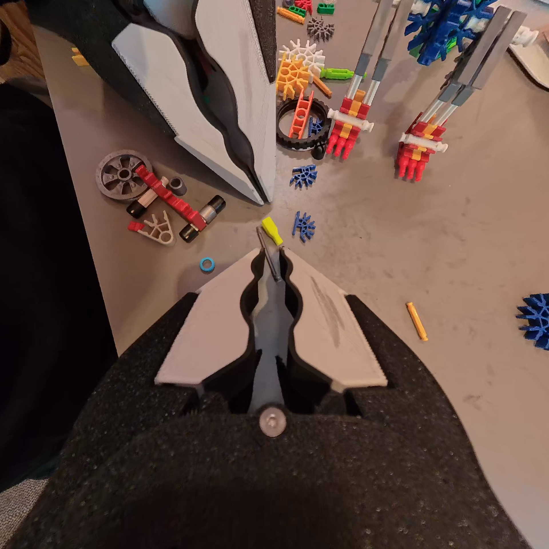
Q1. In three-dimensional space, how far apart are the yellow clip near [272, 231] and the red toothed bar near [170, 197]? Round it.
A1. 7 cm.

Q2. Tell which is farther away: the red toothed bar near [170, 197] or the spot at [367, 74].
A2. The spot at [367, 74].

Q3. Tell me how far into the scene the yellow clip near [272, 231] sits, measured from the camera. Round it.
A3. 16 cm.

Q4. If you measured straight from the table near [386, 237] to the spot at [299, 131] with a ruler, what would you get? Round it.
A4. 10 cm.

